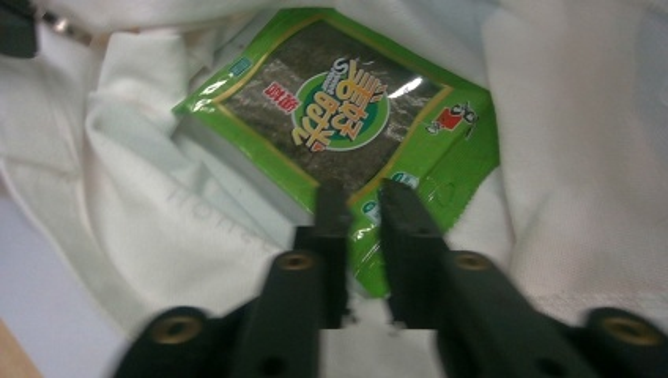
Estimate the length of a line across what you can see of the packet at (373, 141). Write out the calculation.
Actual span: about 15.0 cm
Endpoints: (259, 33), (456, 219)
Span in the image = sqrt((456 - 259)^2 + (219 - 33)^2) = 271 px
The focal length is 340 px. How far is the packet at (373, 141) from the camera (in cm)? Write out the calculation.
Depth = focal length * actual span / span in the image = 340 * 15.0 / 271 = 18.8 cm
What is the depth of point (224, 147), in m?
0.202
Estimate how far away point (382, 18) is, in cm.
16.7
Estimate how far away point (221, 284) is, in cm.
14.0
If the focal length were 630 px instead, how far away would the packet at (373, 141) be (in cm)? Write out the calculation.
Depth = focal length * actual span / span in the image = 630 * 15.0 / 271 = 34.9 cm
